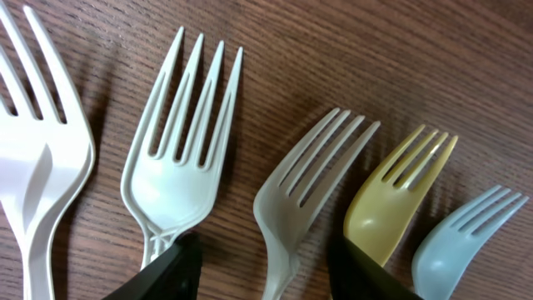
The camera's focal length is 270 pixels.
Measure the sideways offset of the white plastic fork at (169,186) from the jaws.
2.9cm to the left
